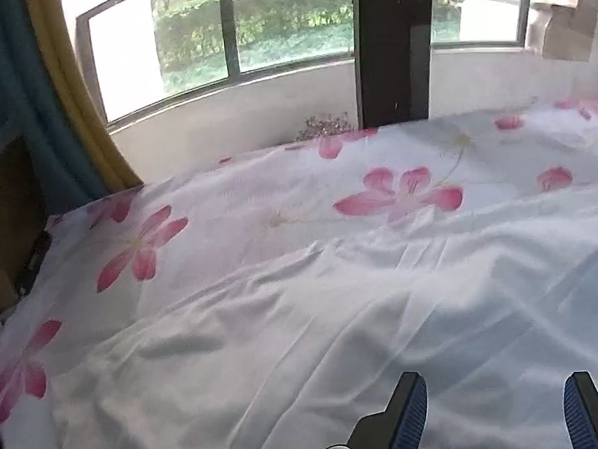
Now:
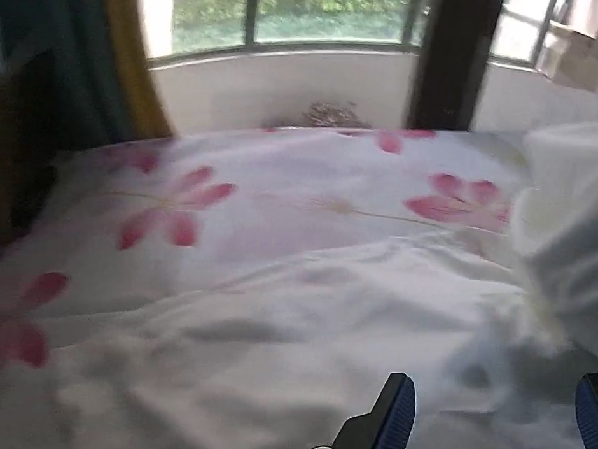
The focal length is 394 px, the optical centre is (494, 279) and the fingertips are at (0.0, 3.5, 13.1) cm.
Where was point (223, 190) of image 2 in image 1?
[180, 224]
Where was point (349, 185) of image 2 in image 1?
[287, 197]
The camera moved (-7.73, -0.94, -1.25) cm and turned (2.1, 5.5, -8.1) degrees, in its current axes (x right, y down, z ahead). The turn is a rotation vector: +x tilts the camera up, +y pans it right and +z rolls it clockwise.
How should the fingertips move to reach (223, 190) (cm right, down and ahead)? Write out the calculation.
Match in image 1: (180, 224)
Lens distortion: too large to triangulate
Depth ≈ 24.7 cm
Right of the camera ≈ -21.1 cm
Down from the camera ≈ -6.9 cm
From the fingertips = (right, down, depth) - fingertips = (-21.1, -6.9, 24.7) - (0.0, 3.5, 13.1) = (-21.1, -10.4, 11.6) cm
Would the fingertips close on that exact spot? no
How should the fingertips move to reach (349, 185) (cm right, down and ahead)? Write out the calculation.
Match in image 1: (287, 197)
Lens distortion: too large to triangulate
Depth ≈ 29.5 cm
Right of the camera ≈ -11.7 cm
Down from the camera ≈ -7.6 cm
From the fingertips = (right, down, depth) - fingertips = (-11.7, -7.6, 29.5) - (0.0, 3.5, 13.1) = (-11.7, -11.1, 16.4) cm
Would the fingertips close on that exact spot? no
